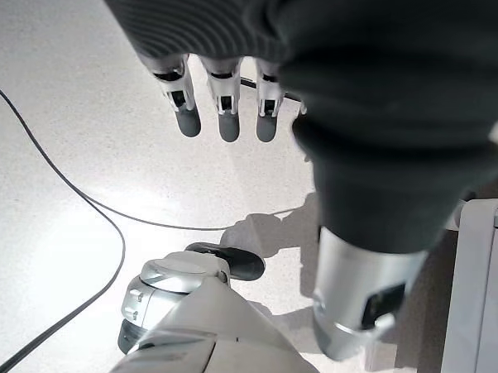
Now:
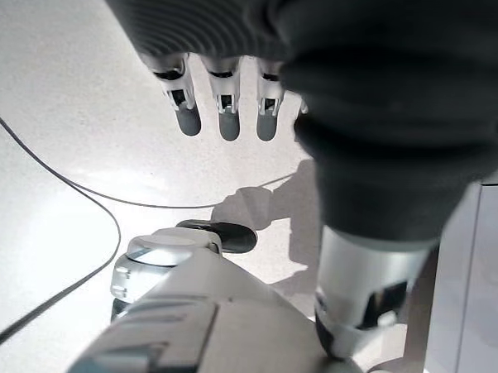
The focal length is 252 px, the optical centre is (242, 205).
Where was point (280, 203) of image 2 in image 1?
[289, 231]
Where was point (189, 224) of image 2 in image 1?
[199, 247]
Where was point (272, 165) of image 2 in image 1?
[284, 195]
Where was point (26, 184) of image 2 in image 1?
[50, 200]
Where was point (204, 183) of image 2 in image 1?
[217, 208]
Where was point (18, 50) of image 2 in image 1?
[58, 78]
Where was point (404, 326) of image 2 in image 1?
[413, 372]
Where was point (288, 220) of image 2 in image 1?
[297, 249]
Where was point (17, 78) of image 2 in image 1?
[54, 104]
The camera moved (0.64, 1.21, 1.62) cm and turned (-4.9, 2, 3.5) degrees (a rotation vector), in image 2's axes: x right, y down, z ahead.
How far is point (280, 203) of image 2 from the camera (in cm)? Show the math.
Same point in image 1: (289, 231)
Lens distortion: small
With the camera's turn undone = (289, 231) rotated by (4.9, -2, -3.5) degrees = (281, 207)
Disparity in y = 207 - 203 = 4 px, too small to triangulate
Depth by eye ≈ 67.7 cm
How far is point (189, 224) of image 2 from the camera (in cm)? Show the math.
Same point in image 1: (199, 247)
Lens distortion: small
With the camera's turn undone = (199, 247) rotated by (4.9, -2, -3.5) degrees = (192, 228)
Disparity in y = 228 - 224 = 4 px, too small to triangulate
Depth by eye ≈ 63.4 cm
